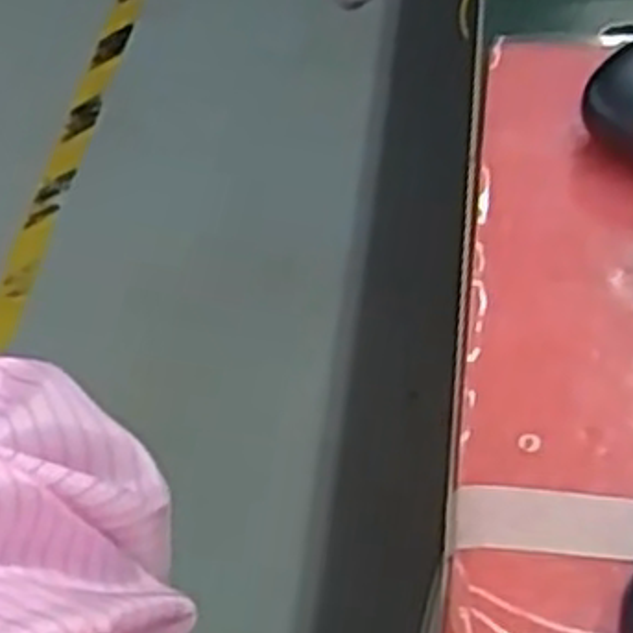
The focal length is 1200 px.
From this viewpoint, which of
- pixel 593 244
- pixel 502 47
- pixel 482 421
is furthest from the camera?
pixel 502 47

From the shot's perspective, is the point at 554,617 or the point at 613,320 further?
the point at 613,320

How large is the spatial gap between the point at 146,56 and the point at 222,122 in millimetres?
201

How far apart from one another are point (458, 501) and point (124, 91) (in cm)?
215.7

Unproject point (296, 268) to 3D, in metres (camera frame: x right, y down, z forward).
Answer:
(-0.038, -0.092, 2.325)

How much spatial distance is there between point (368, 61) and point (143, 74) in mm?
463

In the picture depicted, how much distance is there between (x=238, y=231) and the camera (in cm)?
233.2

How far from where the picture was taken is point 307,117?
2.30m

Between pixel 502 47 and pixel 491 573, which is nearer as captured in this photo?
pixel 491 573

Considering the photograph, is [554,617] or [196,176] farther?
[196,176]

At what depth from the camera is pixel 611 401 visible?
34.2 cm

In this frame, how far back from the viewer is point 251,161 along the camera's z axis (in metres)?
2.35

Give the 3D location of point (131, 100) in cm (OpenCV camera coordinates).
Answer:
(-36.1, -42.5, 239.5)

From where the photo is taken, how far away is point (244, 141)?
236.1 cm

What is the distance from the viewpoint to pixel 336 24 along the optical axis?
2262 millimetres

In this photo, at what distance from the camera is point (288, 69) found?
2302 millimetres

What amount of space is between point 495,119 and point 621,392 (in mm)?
138

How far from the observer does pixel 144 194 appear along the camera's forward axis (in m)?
2.40

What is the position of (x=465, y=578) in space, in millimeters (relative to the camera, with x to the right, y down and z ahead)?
(39, 68, 312)

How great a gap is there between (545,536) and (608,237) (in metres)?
0.12

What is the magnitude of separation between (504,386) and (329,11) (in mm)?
2013

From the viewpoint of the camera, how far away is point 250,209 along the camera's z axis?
91.92 inches

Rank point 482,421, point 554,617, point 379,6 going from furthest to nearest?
point 379,6
point 482,421
point 554,617
